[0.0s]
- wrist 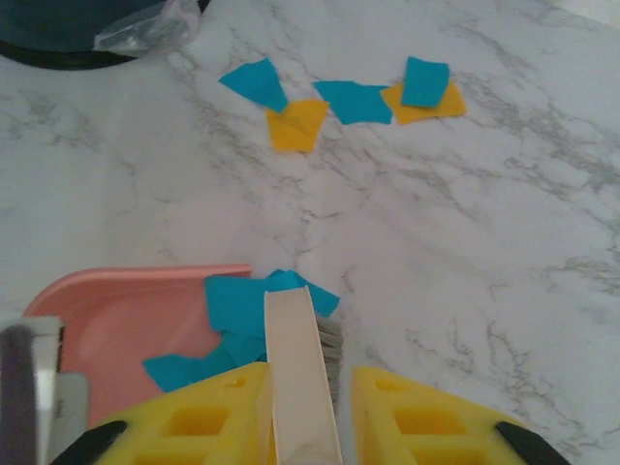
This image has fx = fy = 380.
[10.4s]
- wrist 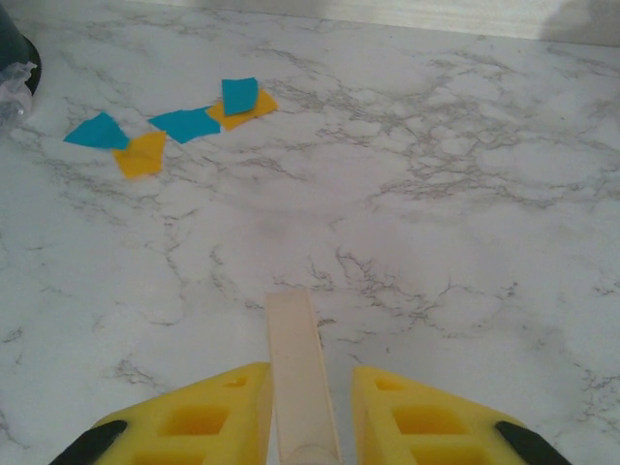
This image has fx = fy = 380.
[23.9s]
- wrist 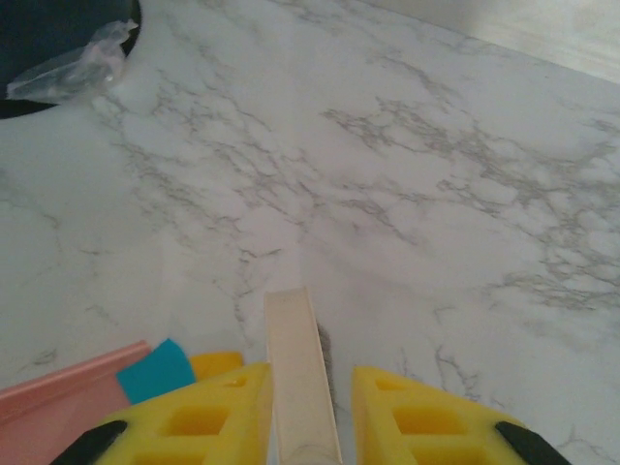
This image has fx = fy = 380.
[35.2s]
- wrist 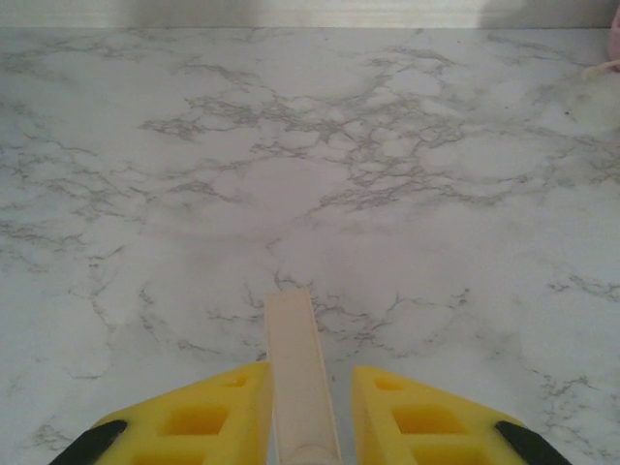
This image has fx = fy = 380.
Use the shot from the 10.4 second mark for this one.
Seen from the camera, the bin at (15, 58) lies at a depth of 377mm.
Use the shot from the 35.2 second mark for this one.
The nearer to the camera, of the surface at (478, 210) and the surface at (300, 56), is the surface at (478, 210).
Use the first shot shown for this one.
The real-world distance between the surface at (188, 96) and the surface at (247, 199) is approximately 110mm.
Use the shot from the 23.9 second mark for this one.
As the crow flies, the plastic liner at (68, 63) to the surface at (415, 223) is 300mm.
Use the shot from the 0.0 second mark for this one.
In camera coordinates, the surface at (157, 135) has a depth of 301mm.
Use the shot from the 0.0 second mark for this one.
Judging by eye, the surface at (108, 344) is 238mm from the camera.
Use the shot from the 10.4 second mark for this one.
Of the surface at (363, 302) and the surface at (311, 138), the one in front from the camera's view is the surface at (363, 302).
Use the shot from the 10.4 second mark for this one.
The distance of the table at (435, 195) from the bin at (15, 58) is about 432mm.
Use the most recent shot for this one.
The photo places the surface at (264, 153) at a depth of 358mm.
